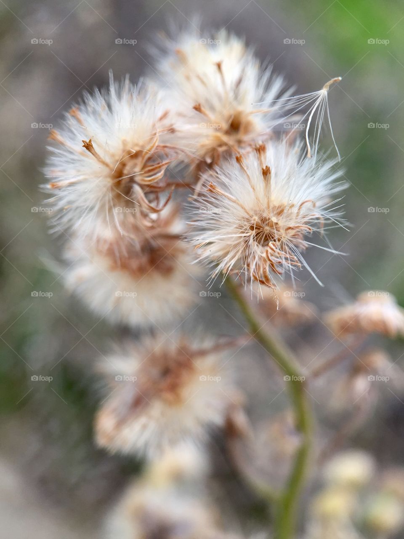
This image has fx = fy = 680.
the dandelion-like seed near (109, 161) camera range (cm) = 5
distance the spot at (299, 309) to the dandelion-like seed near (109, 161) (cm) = 2
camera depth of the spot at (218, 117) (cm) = 5
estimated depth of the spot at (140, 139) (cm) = 5
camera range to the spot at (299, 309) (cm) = 6
